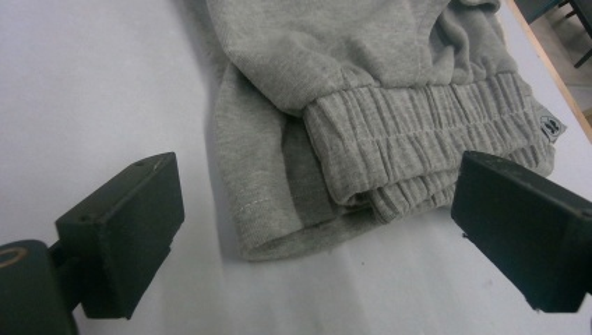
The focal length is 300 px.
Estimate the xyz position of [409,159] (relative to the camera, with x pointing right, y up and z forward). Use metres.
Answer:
(0.047, 0.003, 0.124)

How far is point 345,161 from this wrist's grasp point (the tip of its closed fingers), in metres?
0.01

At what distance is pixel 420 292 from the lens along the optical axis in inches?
5.44

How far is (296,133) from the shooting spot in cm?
13.5

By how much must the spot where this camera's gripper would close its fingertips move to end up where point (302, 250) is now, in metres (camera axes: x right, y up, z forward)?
(-0.006, -0.026, 0.006)

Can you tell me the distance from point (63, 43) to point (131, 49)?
23 millimetres

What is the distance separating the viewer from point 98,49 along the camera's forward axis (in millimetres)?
117

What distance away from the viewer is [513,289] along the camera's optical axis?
0.542 feet

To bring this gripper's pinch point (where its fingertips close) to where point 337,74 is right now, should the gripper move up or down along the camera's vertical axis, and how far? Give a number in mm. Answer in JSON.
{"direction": "up", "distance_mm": 42}

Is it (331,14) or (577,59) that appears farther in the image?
(577,59)

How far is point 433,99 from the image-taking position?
144 millimetres

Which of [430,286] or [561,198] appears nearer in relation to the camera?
[561,198]

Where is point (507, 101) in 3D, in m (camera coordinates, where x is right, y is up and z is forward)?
(0.114, 0.035, 0.162)

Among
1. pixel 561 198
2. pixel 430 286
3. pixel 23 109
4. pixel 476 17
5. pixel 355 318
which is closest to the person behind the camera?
pixel 561 198

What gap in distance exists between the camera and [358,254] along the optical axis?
5.19 inches

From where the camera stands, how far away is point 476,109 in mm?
156

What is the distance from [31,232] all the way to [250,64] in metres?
0.09

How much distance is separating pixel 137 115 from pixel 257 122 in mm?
46

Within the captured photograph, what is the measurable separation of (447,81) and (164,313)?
156 millimetres

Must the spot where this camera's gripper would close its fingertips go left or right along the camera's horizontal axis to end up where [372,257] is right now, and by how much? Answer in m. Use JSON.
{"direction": "right", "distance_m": 0.025}

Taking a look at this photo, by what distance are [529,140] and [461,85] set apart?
0.04 m

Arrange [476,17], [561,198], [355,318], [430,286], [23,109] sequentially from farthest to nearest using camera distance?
[476,17] → [430,286] → [355,318] → [23,109] → [561,198]

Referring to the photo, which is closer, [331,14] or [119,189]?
[119,189]

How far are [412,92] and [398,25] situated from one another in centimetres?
3.6

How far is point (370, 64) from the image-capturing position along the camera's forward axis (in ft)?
0.44

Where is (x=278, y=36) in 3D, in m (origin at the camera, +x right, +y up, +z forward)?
(-0.007, 0.057, 0.132)

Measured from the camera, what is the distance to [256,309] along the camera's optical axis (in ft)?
0.34
